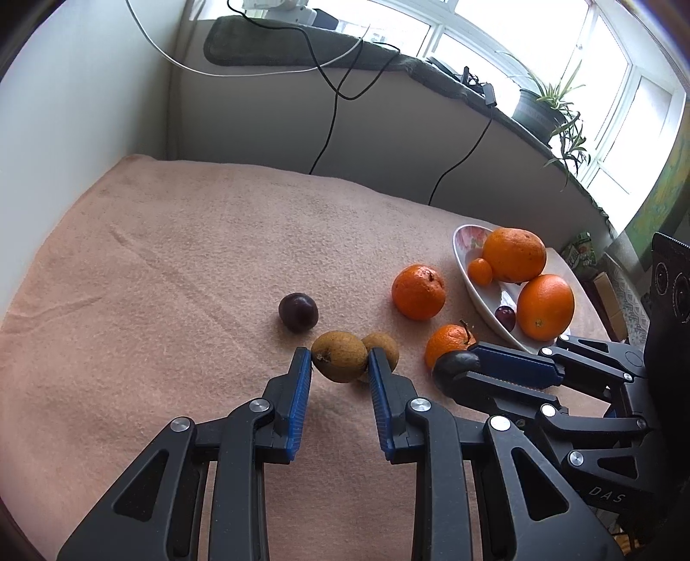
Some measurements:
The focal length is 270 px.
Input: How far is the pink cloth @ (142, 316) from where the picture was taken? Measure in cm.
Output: 12.6 centimeters
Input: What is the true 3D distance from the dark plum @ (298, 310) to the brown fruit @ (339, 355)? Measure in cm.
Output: 4.6 centimeters
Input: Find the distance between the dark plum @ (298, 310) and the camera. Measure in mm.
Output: 150 millimeters
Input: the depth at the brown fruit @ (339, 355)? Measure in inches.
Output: 4.5 inches
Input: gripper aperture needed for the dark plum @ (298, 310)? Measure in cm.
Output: 2.2 centimeters
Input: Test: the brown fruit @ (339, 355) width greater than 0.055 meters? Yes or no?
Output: no
